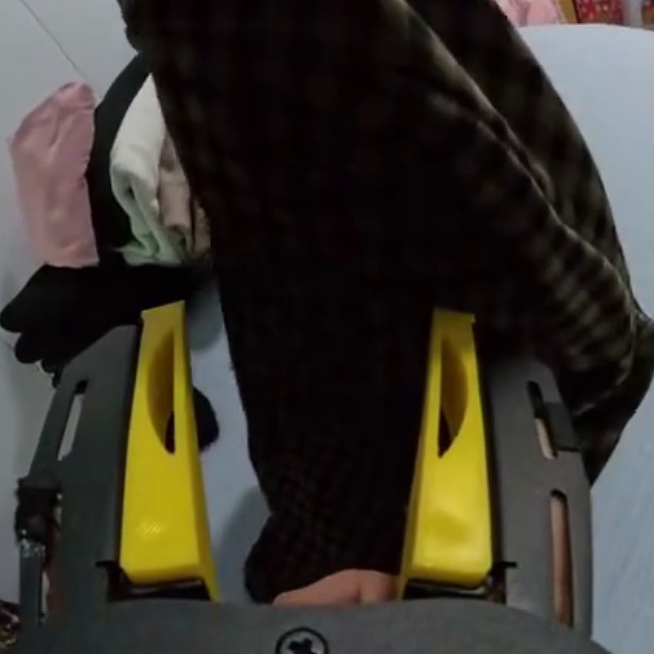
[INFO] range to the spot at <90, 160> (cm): 59.3
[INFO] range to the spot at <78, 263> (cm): 62.5
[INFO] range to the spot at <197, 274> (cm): 78.4
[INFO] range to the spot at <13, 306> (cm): 71.5
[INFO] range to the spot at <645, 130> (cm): 50.8
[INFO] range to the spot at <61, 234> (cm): 61.1
